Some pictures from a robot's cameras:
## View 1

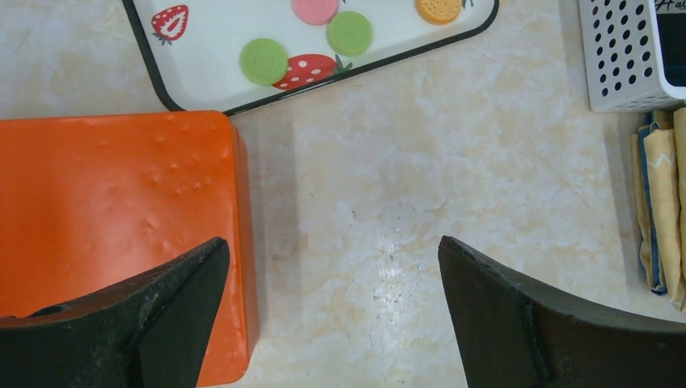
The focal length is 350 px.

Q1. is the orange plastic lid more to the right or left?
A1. left

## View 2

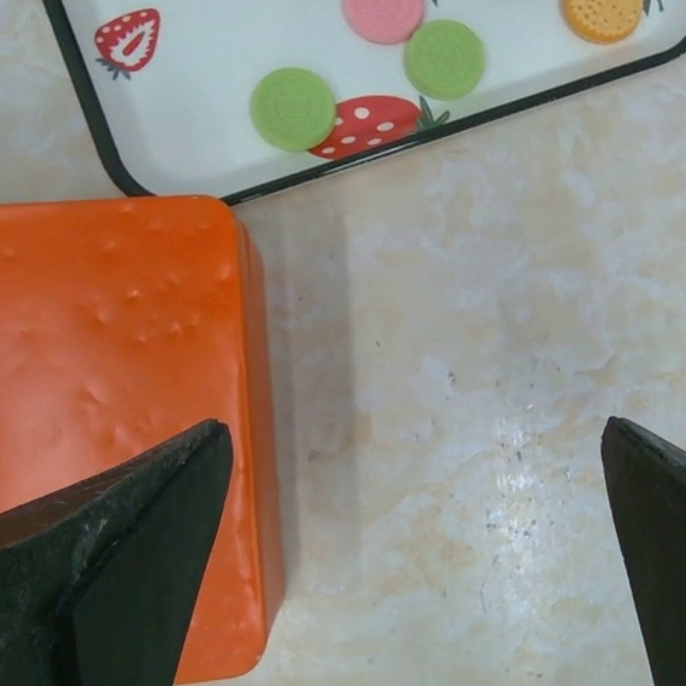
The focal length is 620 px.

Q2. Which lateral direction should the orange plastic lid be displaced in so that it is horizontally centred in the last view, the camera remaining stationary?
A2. right

